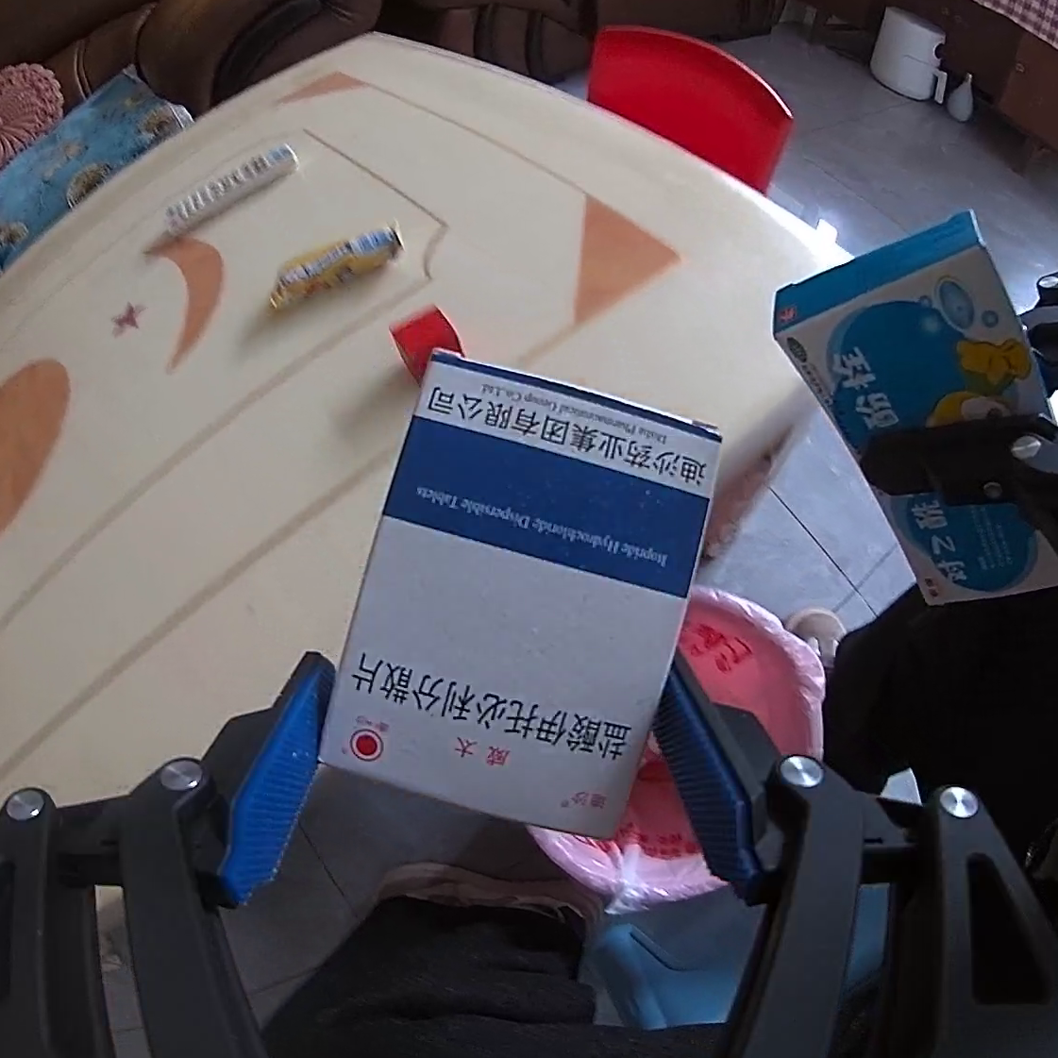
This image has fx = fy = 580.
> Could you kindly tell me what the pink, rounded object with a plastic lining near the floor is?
It is a bin lined with a plastic bag.
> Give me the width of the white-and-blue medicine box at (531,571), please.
5.9 cm
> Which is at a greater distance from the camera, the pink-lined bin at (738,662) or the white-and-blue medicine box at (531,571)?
The pink-lined bin
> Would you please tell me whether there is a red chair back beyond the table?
Yes, there is.
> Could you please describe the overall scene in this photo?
A gripper with blue pads holds an upside-down medicine box beside a cream-coloured table with orange shapes on it, in a room with a grey tiled floor. A few small items lie on the table, and another gripper on the right holds a second box. A red chair back and brown leather seating are visible behind the table, and a pink-lined bin is below.
